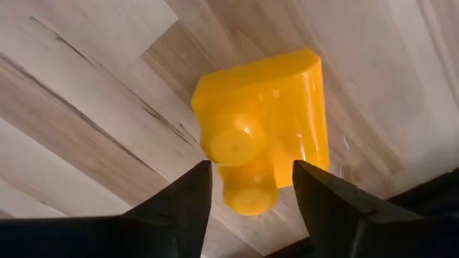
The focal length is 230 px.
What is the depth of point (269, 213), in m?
0.20
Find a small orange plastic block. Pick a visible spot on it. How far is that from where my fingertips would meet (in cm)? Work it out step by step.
Where the fingertips would meet: at (256, 168), depth: about 10.9 cm
Small orange plastic block: at (257, 101), depth: about 10.5 cm
Forward = object depth - fingertip depth = 10.5 - 10.9 = -0.4 cm
Right of the fingertips: about 0.0 cm
Down from the fingertips: about -3.1 cm
Straight-line distance = sqrt(forward^2 + right^2 + down^2) = sqrt((-0.4)^2 + 0.0^2 + (-3.1)^2) = 3.1 cm
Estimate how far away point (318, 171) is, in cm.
9.1
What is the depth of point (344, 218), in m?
0.07
